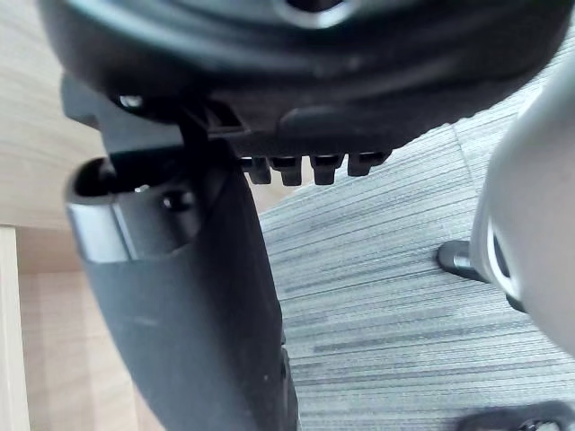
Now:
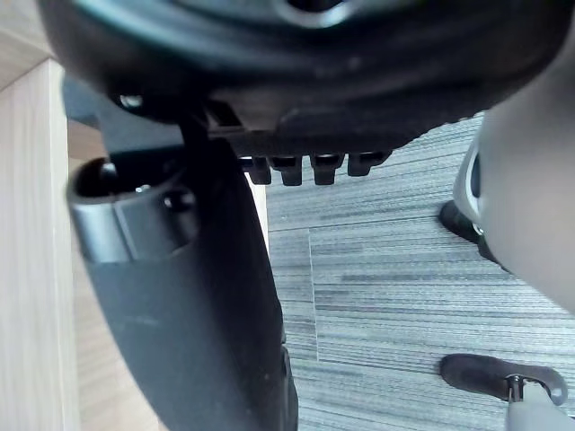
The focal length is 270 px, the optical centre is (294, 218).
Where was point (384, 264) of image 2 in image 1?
[351, 331]
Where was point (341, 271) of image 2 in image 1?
[312, 343]
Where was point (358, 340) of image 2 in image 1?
[339, 415]
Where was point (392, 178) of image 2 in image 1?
[342, 246]
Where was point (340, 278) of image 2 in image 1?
[312, 350]
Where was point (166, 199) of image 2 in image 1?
on the gripper
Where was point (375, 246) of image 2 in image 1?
[339, 313]
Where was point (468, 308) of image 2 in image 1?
[434, 367]
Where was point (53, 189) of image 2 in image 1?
[7, 341]
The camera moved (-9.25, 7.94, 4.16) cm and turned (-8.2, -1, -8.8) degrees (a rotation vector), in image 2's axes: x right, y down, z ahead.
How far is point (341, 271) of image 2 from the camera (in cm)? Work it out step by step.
Match in image 1: (312, 343)
Lens distortion: small
With the camera's turn undone = (312, 343) rotated by (8.2, 1, 8.8) degrees = (300, 300)
Parallax in x = 300 - 341 = -41 px
Pixels from centre = 300 - 294 = 6 px
Depth = (focal length × move right - pixels from centre × move ahead) / parallax = (270 × (-9.25) - 6 × 4.16) / (-41) = (-2497.5 - 24.96) / (-41) = -2522.46 / (-41) = 61.5 cm
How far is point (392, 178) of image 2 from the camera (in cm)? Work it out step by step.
Match in image 1: (342, 246)
Lens distortion: small
With the camera's turn undone = (342, 246) rotated by (8.2, 1, 8.8) degrees = (345, 215)
Parallax in x = 345 - 392 = -47 px
Pixels from centre = 345 - 294 = 51 px
Depth = (focal length × move right - pixels from centre × move ahead) / parallax = (270 × (-9.25) - 51 × 4.16) / (-47) = (-2497.5 - 212.16) / (-47) = -2709.66 / (-47) = 57.7 cm
